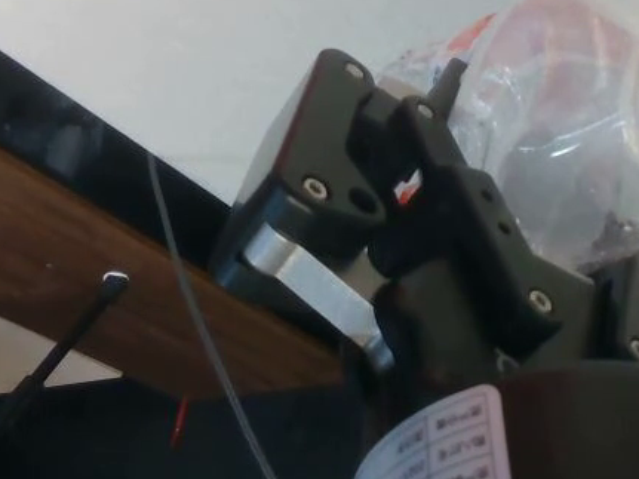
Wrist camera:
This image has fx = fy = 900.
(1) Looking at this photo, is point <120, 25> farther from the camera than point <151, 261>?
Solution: nope
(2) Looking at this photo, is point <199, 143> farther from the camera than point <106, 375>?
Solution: nope
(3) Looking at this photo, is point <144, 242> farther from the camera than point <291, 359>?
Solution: nope
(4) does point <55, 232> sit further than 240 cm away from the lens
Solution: nope
